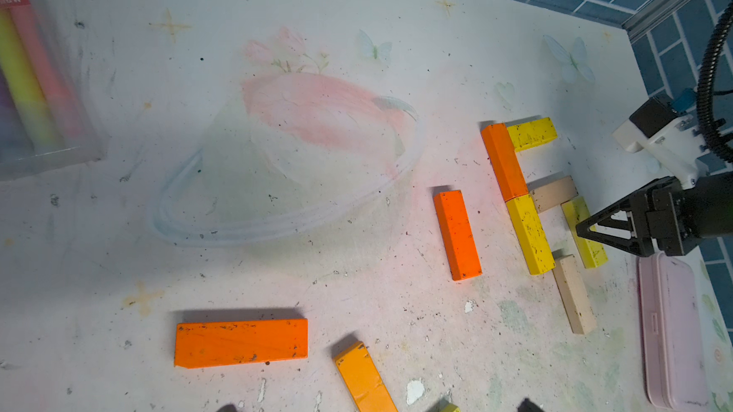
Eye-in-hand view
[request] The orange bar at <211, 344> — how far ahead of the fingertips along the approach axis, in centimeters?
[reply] Approx. 8.7 centimeters
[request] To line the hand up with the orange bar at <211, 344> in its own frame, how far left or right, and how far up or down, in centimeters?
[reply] Left by 11.8 centimeters and down by 6.1 centimeters
